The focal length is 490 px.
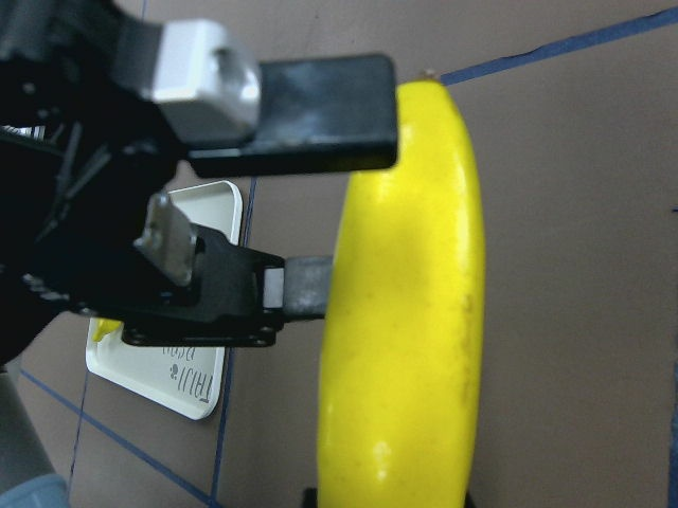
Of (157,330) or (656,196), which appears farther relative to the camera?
(656,196)

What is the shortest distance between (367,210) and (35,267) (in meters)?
0.083

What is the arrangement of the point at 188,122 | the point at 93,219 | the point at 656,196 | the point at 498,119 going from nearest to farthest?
the point at 188,122, the point at 93,219, the point at 656,196, the point at 498,119

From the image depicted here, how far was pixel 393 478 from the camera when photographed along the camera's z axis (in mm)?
109

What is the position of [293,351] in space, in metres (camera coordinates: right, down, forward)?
(-0.043, 0.092, 0.453)

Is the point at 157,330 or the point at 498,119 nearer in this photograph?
the point at 157,330

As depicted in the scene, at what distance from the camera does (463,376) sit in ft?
0.368

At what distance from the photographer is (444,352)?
0.368ft

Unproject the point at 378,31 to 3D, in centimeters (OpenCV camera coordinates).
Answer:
(3.4, -19.7, 43.6)

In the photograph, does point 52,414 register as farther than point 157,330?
Yes

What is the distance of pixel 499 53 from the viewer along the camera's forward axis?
347mm

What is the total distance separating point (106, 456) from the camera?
27.32 inches

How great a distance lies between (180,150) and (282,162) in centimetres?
2.0

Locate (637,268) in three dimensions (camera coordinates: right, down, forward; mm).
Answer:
(163, 9, 268)

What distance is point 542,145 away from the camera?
0.315m

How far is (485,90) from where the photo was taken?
35.1 centimetres

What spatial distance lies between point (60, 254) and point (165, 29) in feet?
0.203

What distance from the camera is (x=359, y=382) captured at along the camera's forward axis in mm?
115

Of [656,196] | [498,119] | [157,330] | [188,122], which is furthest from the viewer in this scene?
[498,119]

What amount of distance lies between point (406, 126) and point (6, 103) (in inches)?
3.55

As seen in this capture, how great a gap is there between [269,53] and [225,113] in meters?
0.511

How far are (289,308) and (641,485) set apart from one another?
21.2 centimetres

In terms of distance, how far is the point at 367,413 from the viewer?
11.3cm
